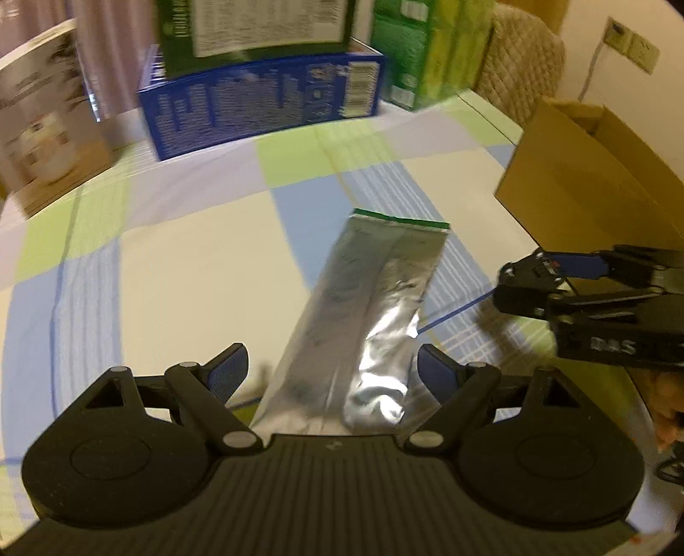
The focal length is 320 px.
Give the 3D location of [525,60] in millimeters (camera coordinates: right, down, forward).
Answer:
(468, -514, 546)

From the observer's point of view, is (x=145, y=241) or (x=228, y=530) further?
(x=145, y=241)

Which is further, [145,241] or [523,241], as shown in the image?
[523,241]

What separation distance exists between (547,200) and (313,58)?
0.922ft

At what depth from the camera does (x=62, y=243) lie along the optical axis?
23.1 cm

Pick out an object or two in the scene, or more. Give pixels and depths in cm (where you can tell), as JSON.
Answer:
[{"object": "open cardboard box", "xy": [590, 180], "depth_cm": 20.0}, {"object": "humidifier box", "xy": [46, 128]}, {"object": "dark green box", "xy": [257, 30], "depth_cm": 23.9}, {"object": "blue box", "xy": [261, 107], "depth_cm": 31.2}, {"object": "silver foil pouch", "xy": [367, 307], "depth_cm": 17.4}]

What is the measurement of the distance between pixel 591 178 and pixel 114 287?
40.8cm

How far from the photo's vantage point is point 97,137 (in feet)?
0.846

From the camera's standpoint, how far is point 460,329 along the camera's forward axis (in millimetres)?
223

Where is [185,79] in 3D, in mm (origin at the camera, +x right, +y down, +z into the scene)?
(-145, -188, 248)

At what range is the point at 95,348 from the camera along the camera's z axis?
0.184m

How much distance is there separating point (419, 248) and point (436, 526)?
189mm

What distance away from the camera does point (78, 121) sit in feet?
0.743

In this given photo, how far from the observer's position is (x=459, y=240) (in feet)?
0.900

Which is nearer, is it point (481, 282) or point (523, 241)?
point (481, 282)

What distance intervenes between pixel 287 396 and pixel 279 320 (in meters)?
0.068

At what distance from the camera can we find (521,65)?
552mm

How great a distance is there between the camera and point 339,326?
172 millimetres
